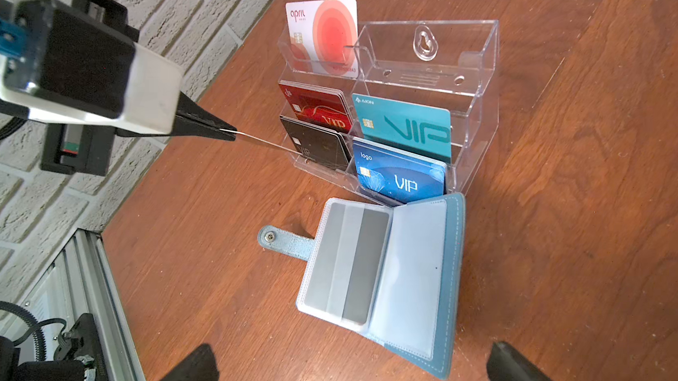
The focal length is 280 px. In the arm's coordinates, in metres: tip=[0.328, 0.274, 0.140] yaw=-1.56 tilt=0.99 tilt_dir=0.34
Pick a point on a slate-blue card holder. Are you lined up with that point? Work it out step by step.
Slate-blue card holder: at (417, 285)
Going straight down, the gripper lands at: (414, 350)
Error right in the picture ≈ 0.005 m
Error up in the picture ≈ 0.036 m
Picture right, in the arm's axes = (cos(yaw), sin(yaw)) = (cos(-1.56), sin(-1.56)) = (0.011, -1.000)
Picture up, in the arm's axes = (-sin(yaw), cos(yaw)) = (1.000, 0.011)
Move = error right × picture right + error up × picture up = 0.005 × (0.011, -1.000) + 0.036 × (1.000, 0.011) = (0.036, -0.005) m
Goal = tip + move = (0.328, 0.274) + (0.036, -0.005) = (0.364, 0.269) m
Distance to move = √(0.036² + (-0.005)²) = 0.036 m
Lined up (within 0.02 m)? 0.036 ≥ 0.02, so no
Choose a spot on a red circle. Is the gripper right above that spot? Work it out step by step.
Red circle: at (323, 34)
Going straight down, the gripper lands at: (414, 350)
Error right in the picture ≈ -0.045 m
Error up in the picture ≈ 0.241 m
Picture right, in the arm's axes = (cos(yaw), sin(yaw)) = (cos(-1.56), sin(-1.56)) = (0.011, -1.000)
Picture up, in the arm's axes = (-sin(yaw), cos(yaw)) = (1.000, 0.011)
Move = error right × picture right + error up × picture up = -0.045 × (0.011, -1.000) + 0.241 × (1.000, 0.011) = (0.241, 0.048) m
Goal = tip + move = (0.328, 0.274) + (0.241, 0.048) = (0.569, 0.322) m
Distance to move = √(0.241² + 0.048²) = 0.246 m
Lined up (within 0.02 m)? 0.246 ≥ 0.02, so no
